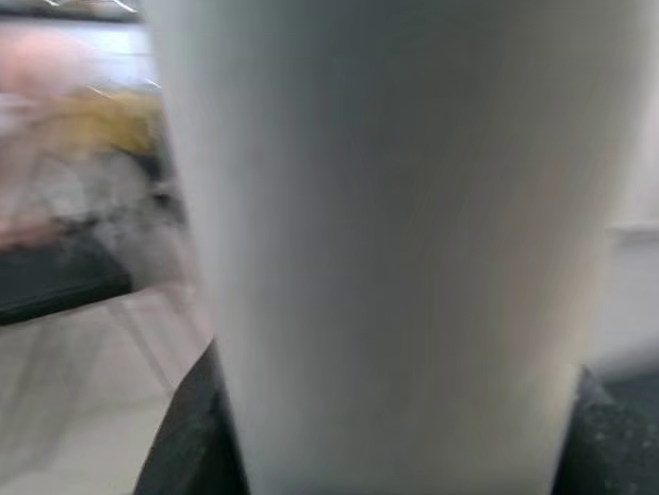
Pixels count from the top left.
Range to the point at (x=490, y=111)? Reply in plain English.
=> The point at (x=490, y=111) appears at a camera distance of 44 millimetres.
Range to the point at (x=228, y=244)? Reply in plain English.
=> The point at (x=228, y=244) appears at a camera distance of 61 millimetres.
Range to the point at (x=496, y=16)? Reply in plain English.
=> The point at (x=496, y=16) appears at a camera distance of 41 millimetres.
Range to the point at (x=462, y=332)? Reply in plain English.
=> The point at (x=462, y=332) appears at a camera distance of 55 millimetres.
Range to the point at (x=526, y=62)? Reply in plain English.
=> The point at (x=526, y=62) appears at a camera distance of 43 millimetres.
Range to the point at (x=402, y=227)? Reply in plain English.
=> The point at (x=402, y=227) appears at a camera distance of 50 millimetres.
